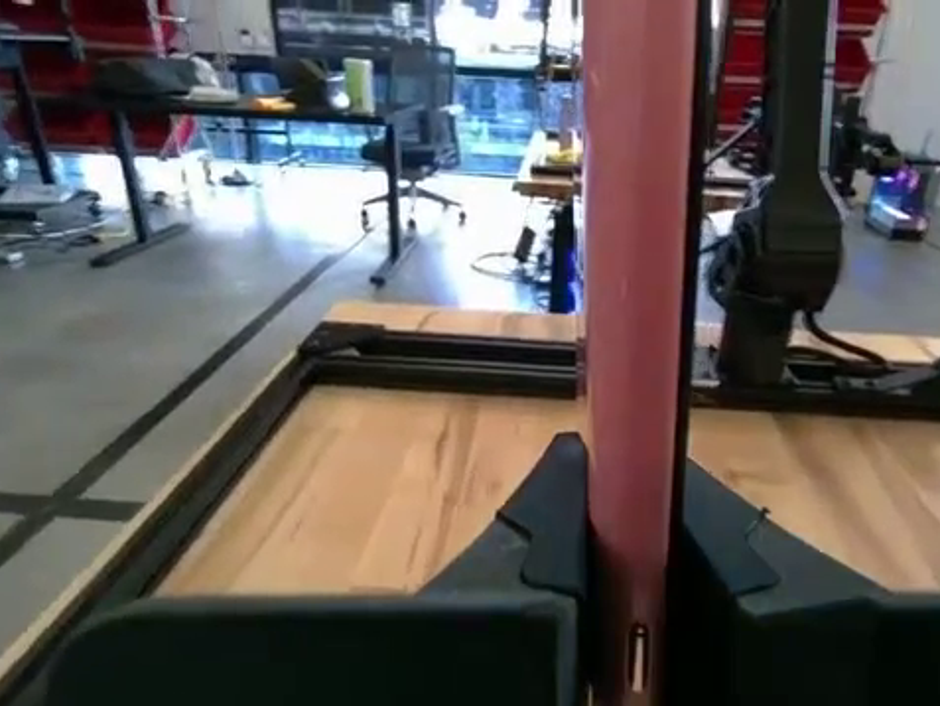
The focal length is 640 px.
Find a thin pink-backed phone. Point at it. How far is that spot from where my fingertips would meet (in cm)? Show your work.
Where the fingertips would meet: pixel (615, 472), depth ≈ 11.0 cm
Thin pink-backed phone: pixel (635, 296), depth ≈ 6.6 cm
Ahead = object depth - fingertip depth = 6.6 - 11.0 = -4.4 cm
Right of the fingertips ≈ -0.2 cm
Down from the fingertips ≈ -2.6 cm
Total distance = √(ahead² + right² + down²) = √((-4.4)² + (-0.2)² + (-2.6)²) = 5.1 cm
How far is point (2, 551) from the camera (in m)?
1.412
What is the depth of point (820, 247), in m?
0.462
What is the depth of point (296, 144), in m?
4.580
